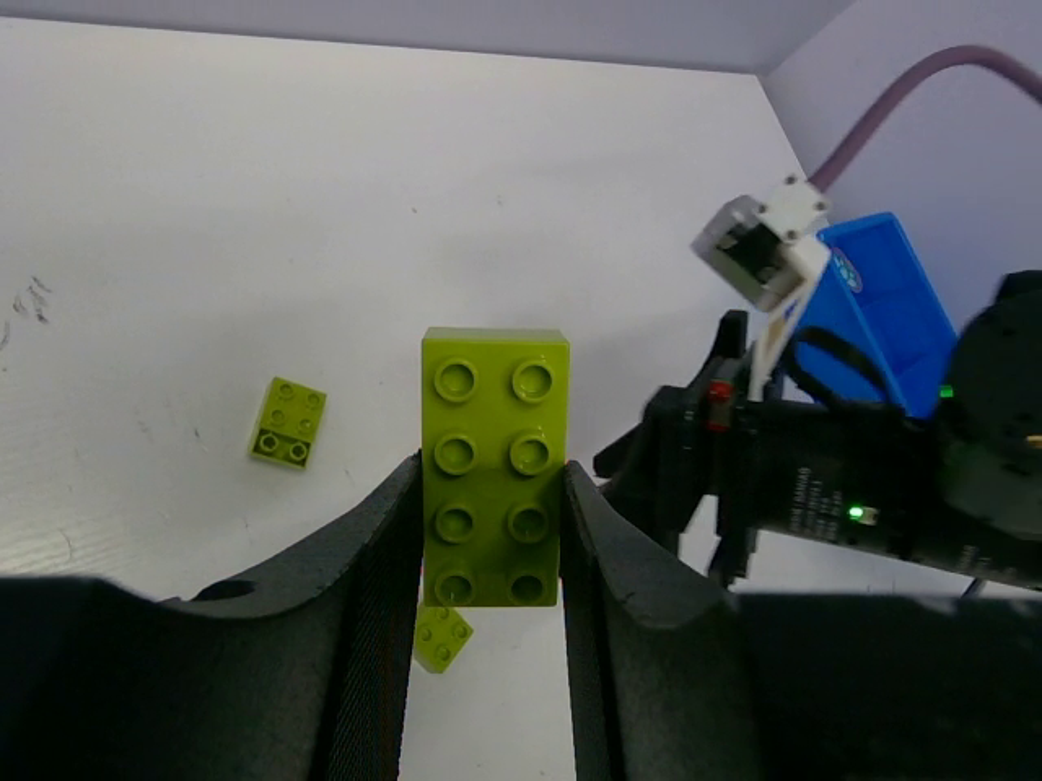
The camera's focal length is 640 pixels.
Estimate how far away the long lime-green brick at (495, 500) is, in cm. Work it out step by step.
Physical size ≈ 6.2 cm
Edges: (495, 331), (495, 606)
Size in the image = 606 − 331 = 275 px
Depth = focal length × physical size / size in the image = 640 × 6.2 / 275 = 14.4 cm
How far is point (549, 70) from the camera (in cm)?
61.1
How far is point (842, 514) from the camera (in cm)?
23.7
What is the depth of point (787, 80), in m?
0.86
